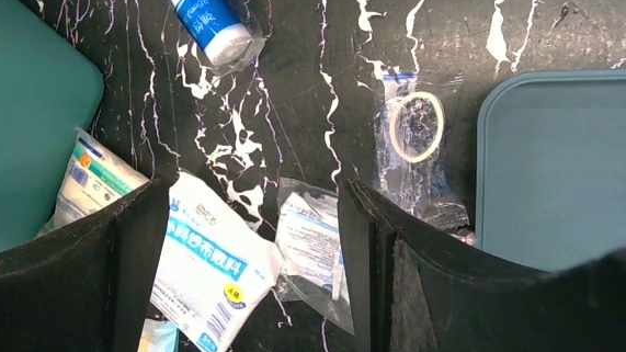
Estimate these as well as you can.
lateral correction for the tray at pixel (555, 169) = right
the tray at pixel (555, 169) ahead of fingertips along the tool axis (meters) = 0.039
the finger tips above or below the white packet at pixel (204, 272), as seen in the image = above
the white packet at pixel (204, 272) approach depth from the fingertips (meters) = 0.032
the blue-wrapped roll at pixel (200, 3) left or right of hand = left
